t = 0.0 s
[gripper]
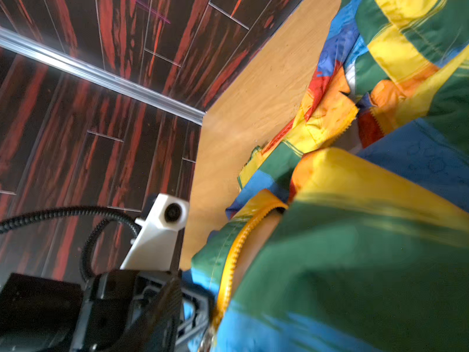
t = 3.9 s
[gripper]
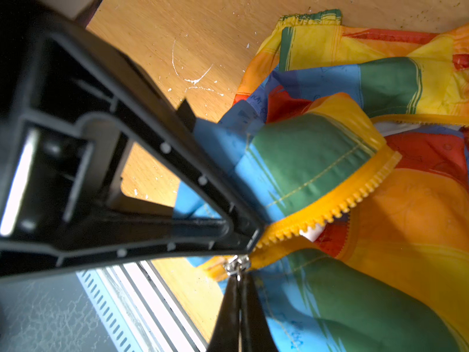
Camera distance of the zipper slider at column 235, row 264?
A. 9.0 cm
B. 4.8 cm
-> A
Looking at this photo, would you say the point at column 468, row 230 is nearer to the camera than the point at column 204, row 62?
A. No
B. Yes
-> B
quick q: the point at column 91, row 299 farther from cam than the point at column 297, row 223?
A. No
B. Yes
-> B
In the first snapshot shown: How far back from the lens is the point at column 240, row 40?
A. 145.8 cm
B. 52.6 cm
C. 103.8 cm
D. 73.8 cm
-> B
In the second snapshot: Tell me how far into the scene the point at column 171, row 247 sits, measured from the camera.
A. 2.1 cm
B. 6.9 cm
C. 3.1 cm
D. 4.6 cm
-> B
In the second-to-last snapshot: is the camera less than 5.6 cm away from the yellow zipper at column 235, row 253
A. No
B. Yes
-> A
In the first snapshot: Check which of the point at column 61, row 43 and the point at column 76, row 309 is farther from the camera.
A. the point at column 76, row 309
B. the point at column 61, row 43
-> B
